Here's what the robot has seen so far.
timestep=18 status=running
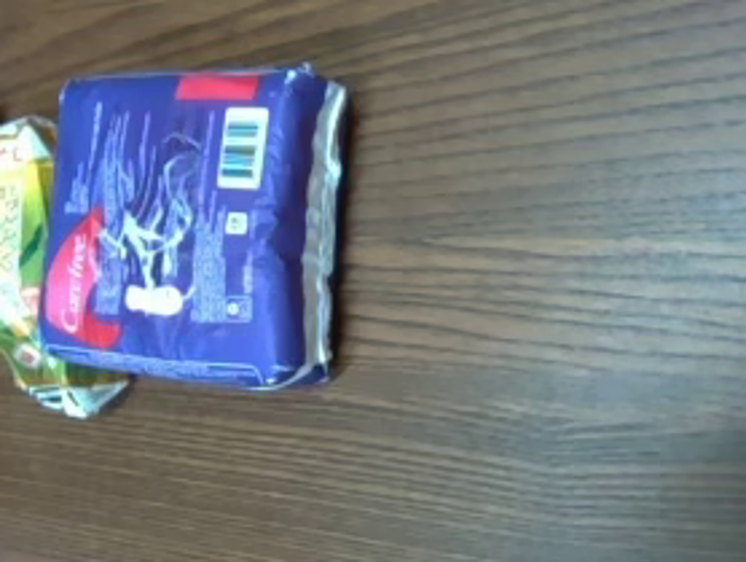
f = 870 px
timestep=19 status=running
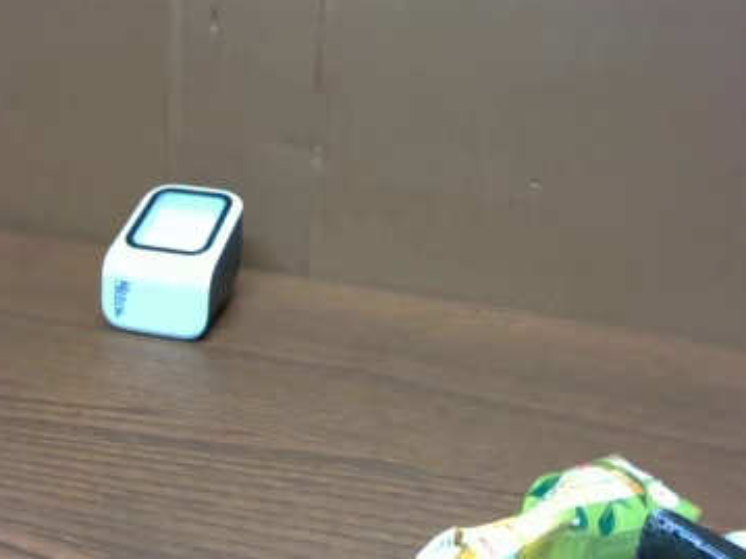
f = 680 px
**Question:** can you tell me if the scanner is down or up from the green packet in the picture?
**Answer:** up

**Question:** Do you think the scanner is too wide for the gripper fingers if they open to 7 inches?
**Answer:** nope

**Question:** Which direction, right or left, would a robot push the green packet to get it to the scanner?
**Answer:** left

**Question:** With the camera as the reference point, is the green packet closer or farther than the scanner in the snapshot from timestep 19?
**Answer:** closer

